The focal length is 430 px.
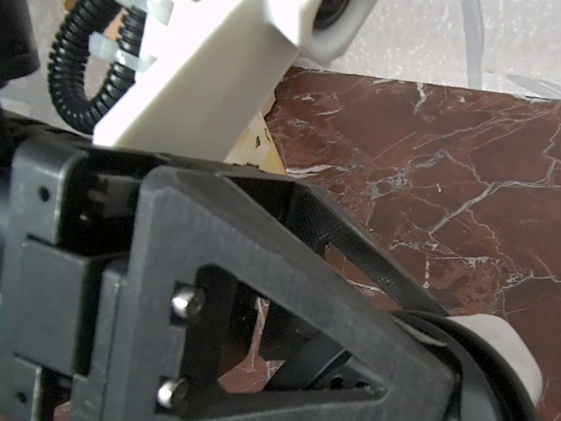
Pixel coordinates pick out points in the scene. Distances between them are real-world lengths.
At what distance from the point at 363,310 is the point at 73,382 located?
6.7 centimetres

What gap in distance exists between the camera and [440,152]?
442 millimetres

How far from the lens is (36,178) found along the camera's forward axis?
10.6 cm

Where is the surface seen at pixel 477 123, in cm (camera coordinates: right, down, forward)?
(21.8, -9.1, 44.9)

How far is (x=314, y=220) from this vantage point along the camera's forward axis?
0.535ft

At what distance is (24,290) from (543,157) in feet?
1.351

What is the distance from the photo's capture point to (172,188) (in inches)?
3.78

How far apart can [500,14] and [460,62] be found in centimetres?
7.6

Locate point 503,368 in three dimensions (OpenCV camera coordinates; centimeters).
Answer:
(5.8, 3.8, 9.7)

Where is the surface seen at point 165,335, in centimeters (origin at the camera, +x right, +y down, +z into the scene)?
(-2.4, 2.6, 10.0)

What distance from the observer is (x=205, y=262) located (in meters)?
0.097

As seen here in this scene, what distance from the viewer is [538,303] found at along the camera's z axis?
280mm

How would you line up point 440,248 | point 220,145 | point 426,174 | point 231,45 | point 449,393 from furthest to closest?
point 426,174 → point 440,248 → point 220,145 → point 231,45 → point 449,393

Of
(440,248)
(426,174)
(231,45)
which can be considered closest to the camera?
(231,45)

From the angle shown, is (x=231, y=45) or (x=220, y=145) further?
(x=220, y=145)

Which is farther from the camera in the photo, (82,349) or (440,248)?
(440,248)

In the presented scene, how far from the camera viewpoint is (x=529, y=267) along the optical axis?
0.304m

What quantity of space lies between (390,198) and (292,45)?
31.1cm

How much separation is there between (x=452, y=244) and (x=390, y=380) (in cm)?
29.0

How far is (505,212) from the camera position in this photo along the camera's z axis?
35.2 cm

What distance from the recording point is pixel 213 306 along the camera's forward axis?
0.348 feet

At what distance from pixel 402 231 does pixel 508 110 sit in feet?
0.624

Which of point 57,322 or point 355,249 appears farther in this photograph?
point 355,249
